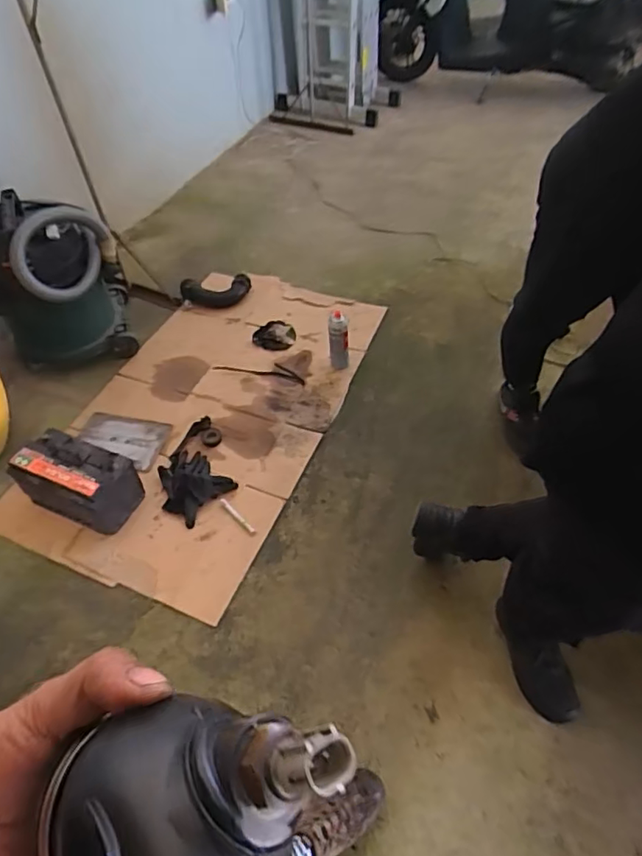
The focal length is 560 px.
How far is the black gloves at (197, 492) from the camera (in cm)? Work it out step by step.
Edges: (162, 508), (210, 466)
Actual size ≈ 18.7 cm
Apparent size = √((210 - 162)² + (508 - 466)²) = 64 px
Distance = focal length · actual size / apparent size = 560 · 18.7 / 64 = 163.6 cm
